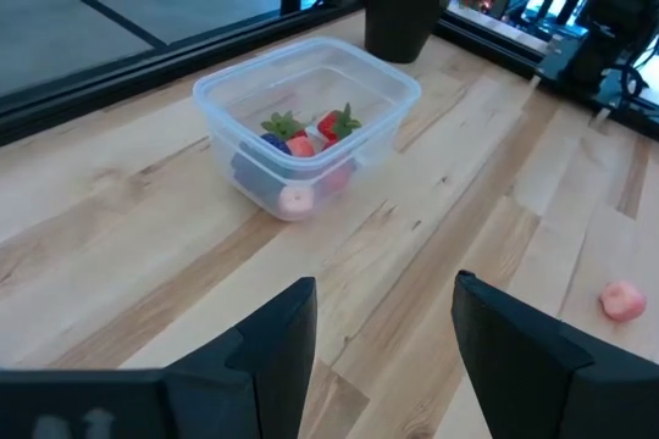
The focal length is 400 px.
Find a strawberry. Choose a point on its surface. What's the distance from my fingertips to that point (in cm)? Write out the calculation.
Where the fingertips would meet: pixel (382, 293), depth ≈ 11.0 cm
Strawberry: pixel (337, 126), depth ≈ 38.9 cm
Forward = object depth - fingertip depth = 38.9 - 11.0 = 27.9 cm
Right of the fingertips ≈ -1.8 cm
Down from the fingertips ≈ -11.5 cm
Distance = sqrt(forward^2 + right^2 + down^2) = sqrt(27.9^2 + (-1.8)^2 + (-11.5)^2) = 30.2 cm
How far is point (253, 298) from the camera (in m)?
0.279
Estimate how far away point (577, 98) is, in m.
0.571
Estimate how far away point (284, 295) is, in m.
0.093
